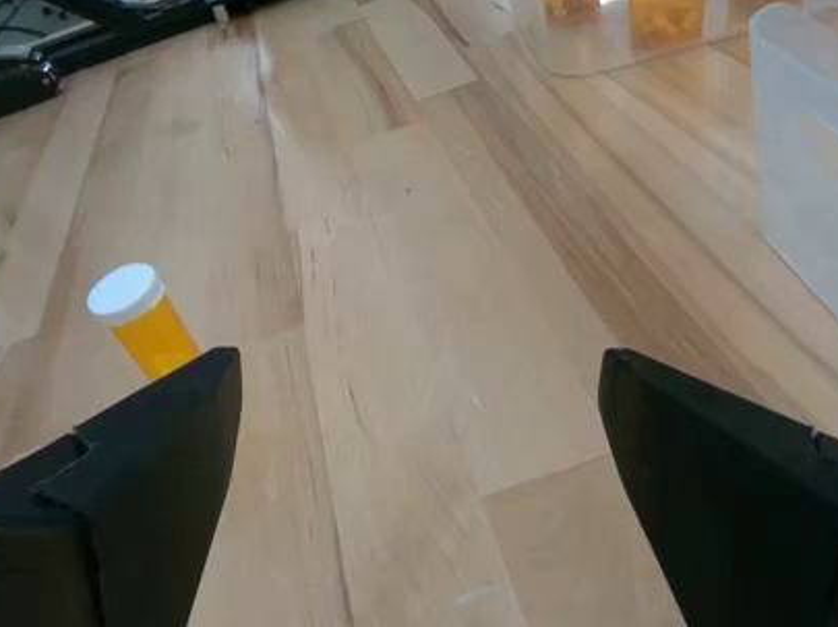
Grasp planning: width of the round white cap @ (129, 288)?
(a) 0.007 m
(b) 0.025 m
(c) 0.004 m
(d) 0.013 m
b
How far does the camera sit from the round white cap @ (129, 288)?
(a) 0.521 m
(b) 0.240 m
(c) 0.353 m
b
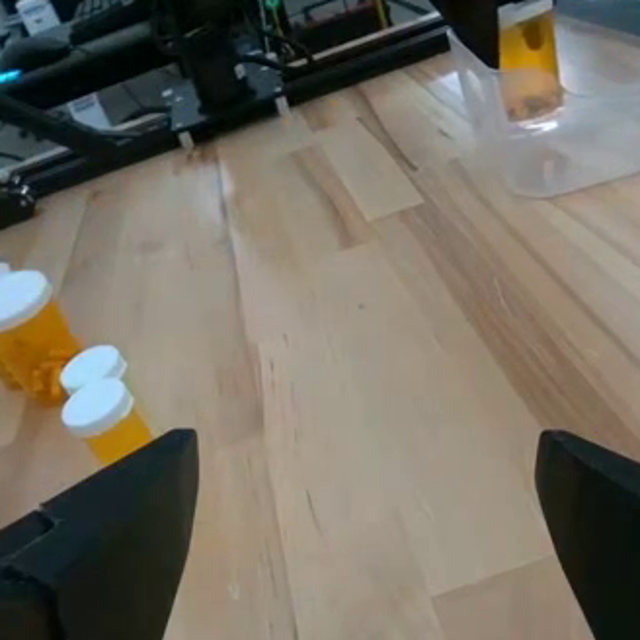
How far does the camera sit from the round white cap @ (100, 402)?
(a) 0.243 m
(b) 0.438 m
a
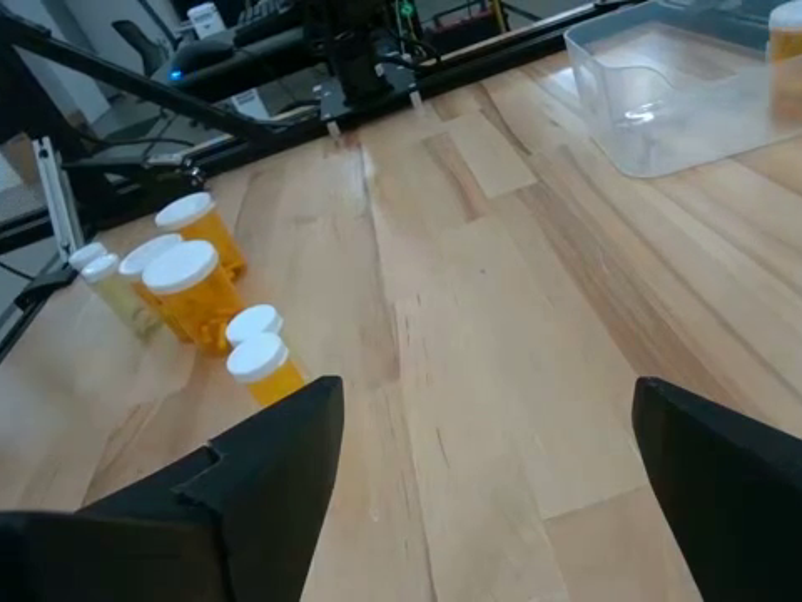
How far does the camera sit from the small bottle @ (264, 370)?
(a) 0.475 m
(b) 0.240 m
(c) 0.122 m
b
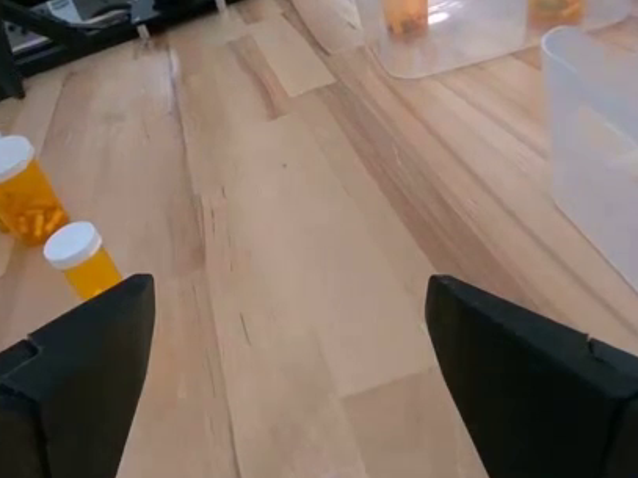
How far does the camera sit from the round white cap @ (72, 245)?
(a) 0.240 m
(b) 0.119 m
(c) 0.483 m
a
